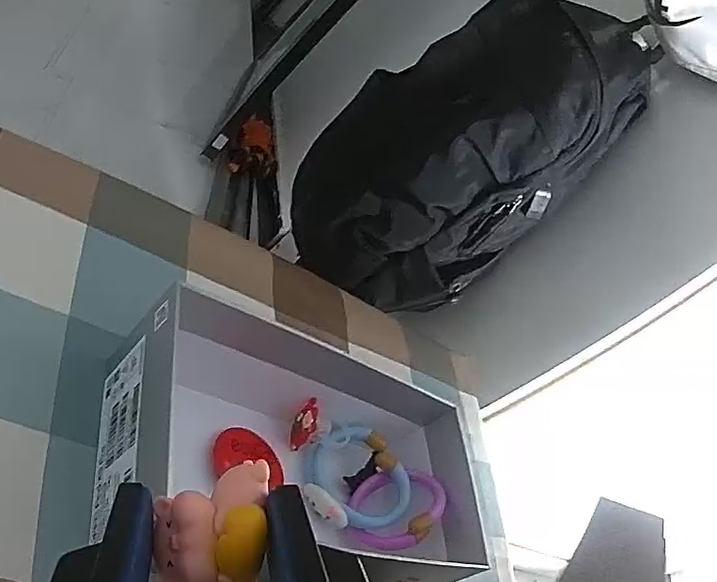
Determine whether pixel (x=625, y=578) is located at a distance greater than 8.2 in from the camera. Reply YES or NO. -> NO.
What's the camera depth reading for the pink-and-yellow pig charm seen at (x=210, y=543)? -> 4.1 in.
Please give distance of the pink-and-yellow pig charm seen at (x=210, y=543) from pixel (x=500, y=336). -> 21.8 in.
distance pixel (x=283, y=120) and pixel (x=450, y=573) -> 48.3 in.
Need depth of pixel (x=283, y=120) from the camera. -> 52.5 in.
